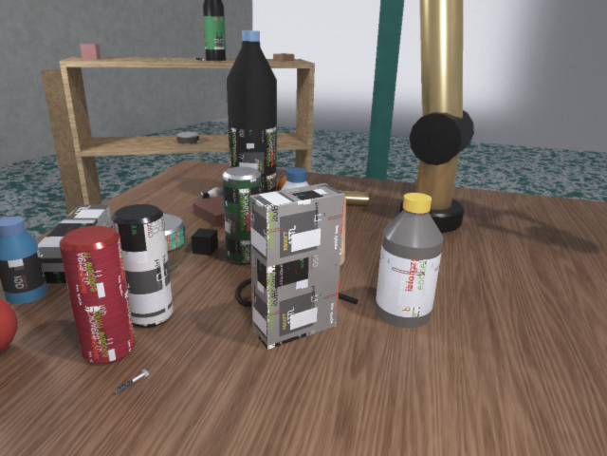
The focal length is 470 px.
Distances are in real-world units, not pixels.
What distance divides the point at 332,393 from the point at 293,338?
8.8 cm

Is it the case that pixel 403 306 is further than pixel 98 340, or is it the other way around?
pixel 403 306

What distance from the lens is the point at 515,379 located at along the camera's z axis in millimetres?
470

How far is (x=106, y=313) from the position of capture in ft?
1.480

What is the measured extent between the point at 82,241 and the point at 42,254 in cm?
23.1

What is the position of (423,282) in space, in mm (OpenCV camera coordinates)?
(135, 61, 522)

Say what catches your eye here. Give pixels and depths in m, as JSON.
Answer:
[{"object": "cube", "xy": [205, 241], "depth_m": 0.693}, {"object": "can", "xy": [98, 293], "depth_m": 0.439}]

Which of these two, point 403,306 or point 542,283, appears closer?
point 403,306

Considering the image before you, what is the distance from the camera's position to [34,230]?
8.349ft

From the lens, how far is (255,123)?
2.639ft

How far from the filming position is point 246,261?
0.673 m

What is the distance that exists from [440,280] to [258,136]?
15.50 inches

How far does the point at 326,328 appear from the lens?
0.537 metres

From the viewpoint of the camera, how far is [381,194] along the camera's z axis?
38.59 inches

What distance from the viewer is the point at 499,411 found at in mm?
429

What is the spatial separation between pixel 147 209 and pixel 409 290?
304 millimetres

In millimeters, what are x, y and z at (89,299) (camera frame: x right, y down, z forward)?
(-202, 68, 440)

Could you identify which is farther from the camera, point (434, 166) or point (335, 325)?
point (434, 166)
